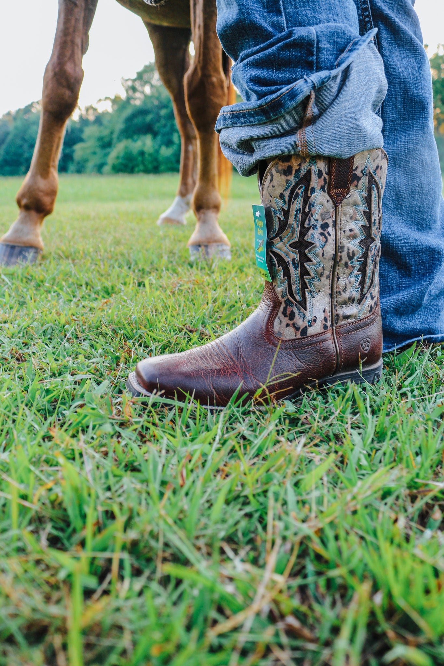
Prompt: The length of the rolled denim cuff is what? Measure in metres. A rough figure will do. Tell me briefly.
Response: Approximately 0.19 metres.

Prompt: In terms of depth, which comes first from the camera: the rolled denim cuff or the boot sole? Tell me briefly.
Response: Closer: the rolled denim cuff

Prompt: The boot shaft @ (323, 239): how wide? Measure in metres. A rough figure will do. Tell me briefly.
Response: About 0.13 metres across.

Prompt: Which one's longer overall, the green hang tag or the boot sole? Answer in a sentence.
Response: It's the boot sole.

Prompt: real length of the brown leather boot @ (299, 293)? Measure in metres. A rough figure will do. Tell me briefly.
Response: 0.35 metres or so.

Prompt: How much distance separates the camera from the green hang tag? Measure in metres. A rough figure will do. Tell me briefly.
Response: Roughly 0.66 metres.

